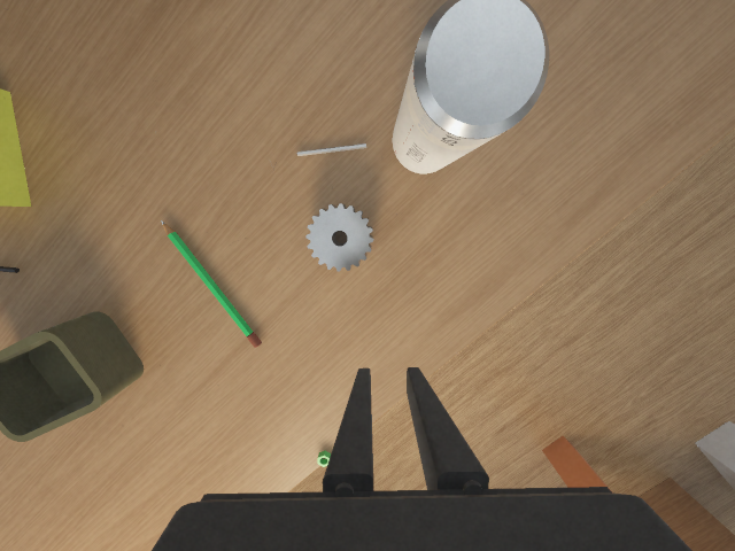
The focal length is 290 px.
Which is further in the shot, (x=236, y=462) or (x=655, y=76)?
(x=236, y=462)

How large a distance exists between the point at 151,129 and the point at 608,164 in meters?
0.381

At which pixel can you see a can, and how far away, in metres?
[470,80], 0.114 metres

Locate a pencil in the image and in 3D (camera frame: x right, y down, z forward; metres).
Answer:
(211, 286), at (-0.140, 0.010, 0.265)

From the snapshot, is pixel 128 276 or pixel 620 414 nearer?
pixel 128 276

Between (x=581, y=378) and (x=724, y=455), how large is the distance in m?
0.632

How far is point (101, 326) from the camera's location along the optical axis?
0.270 m

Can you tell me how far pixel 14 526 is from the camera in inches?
13.44

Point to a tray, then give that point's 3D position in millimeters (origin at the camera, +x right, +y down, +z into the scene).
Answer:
(55, 381), at (-312, 106, 295)

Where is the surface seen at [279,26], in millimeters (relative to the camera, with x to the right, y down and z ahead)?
(-68, -191, 226)

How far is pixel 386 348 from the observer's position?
0.285 meters

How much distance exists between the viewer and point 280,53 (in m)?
0.230

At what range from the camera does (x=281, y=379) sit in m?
0.294

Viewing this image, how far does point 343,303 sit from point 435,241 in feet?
0.331

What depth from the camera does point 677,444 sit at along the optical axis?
1.292m

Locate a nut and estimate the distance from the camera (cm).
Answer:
[322, 460], 31.1 cm

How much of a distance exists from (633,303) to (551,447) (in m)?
0.694

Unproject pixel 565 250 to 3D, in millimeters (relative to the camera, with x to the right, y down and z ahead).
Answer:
(176, -22, 261)

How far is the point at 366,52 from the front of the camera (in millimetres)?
229

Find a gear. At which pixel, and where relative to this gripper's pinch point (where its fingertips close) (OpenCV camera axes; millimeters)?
(327, 243), offset (-43, -79, 92)

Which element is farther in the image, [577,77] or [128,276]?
[128,276]

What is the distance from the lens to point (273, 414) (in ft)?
0.994
